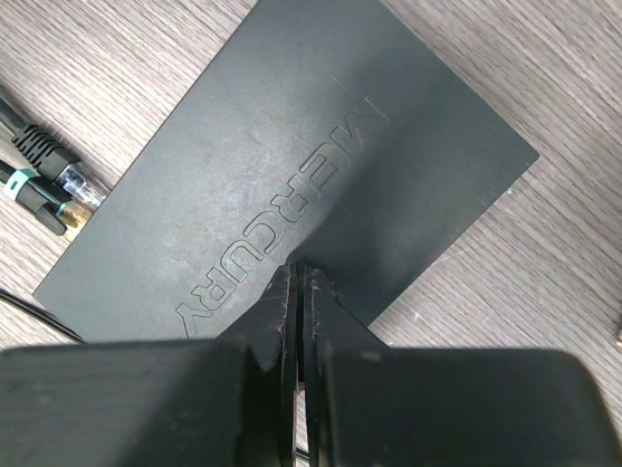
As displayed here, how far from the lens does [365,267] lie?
0.15 meters

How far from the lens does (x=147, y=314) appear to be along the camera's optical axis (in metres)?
0.16

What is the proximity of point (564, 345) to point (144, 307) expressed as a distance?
16.5cm

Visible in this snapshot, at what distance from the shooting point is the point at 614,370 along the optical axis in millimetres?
176

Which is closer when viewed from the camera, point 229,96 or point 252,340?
point 252,340

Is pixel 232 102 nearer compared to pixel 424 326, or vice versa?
pixel 232 102

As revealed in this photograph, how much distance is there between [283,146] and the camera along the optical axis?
0.14 metres

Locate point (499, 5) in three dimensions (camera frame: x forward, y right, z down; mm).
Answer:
(153, 67, -81)

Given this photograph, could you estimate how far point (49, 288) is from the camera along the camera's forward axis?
16.0 centimetres

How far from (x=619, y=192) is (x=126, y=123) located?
19.1cm

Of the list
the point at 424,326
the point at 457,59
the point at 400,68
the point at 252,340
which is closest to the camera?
the point at 252,340

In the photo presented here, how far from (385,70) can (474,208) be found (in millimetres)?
53

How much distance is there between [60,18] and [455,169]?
6.18 inches

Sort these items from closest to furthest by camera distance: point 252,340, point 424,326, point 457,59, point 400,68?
point 252,340
point 400,68
point 457,59
point 424,326

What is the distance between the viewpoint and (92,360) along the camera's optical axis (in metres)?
0.03

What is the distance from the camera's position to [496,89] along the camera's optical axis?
0.16m

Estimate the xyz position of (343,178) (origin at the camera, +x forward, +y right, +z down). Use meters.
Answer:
(0.145, 0.011, -0.018)

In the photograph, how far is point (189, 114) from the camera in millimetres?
144

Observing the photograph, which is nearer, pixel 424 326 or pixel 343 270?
pixel 343 270

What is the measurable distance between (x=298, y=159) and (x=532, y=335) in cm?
11.9

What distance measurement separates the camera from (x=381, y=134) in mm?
141

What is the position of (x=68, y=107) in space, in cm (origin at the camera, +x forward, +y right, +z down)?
(17.1, -9.6, -5.0)

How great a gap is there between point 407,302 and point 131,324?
0.11 m
